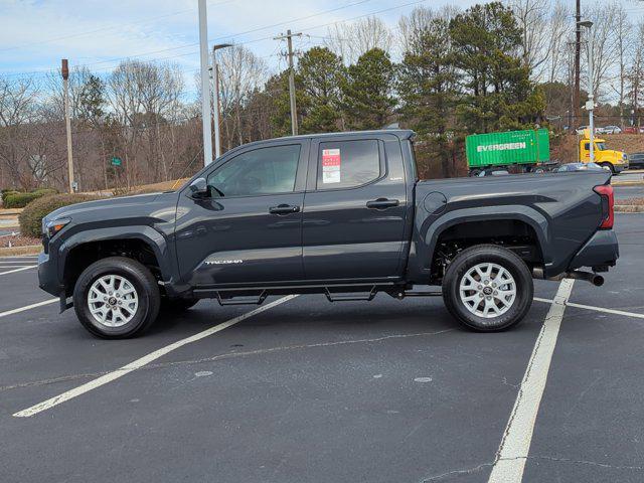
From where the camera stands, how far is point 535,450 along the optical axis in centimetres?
359

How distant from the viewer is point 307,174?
642 centimetres

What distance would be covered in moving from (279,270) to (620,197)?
2039 cm

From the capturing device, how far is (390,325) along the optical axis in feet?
22.1

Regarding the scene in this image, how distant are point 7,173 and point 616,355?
6215 cm

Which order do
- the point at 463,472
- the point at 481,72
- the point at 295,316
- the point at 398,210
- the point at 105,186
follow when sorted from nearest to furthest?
the point at 463,472
the point at 398,210
the point at 295,316
the point at 481,72
the point at 105,186

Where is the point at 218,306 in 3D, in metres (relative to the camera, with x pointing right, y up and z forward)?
(-1.29, -0.81, 8.20)

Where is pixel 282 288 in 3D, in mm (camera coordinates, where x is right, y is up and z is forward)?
(-386, -455, 6363)

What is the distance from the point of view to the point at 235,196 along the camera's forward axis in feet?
21.1

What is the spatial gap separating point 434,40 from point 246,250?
49.1m

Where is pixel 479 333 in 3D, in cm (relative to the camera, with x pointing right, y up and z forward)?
(150, -88, 623)

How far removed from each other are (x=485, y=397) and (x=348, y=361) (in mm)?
1347

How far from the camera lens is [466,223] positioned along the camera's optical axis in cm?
636

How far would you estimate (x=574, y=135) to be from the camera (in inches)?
2377

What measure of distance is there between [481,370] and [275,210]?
243cm

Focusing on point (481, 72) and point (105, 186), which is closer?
point (481, 72)

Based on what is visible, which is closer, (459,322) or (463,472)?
(463,472)

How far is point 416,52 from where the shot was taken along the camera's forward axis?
54.6 meters

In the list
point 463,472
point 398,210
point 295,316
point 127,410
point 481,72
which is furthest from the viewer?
point 481,72

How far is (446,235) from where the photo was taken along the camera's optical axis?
6.39 meters

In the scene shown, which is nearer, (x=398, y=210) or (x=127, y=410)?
(x=127, y=410)

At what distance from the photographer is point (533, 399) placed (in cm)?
436

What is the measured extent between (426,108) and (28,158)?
34.2 m
